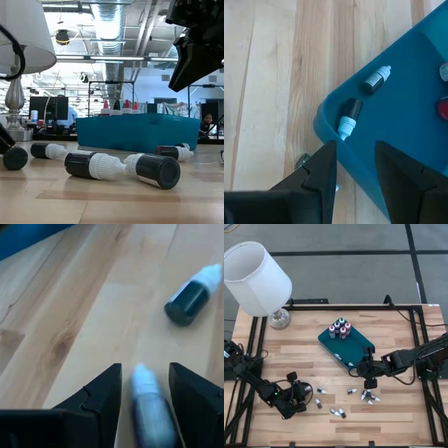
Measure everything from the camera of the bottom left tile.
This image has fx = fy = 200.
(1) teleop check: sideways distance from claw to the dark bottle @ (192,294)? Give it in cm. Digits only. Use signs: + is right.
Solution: 2.8
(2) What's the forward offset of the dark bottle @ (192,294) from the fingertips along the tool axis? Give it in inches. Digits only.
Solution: 1.0
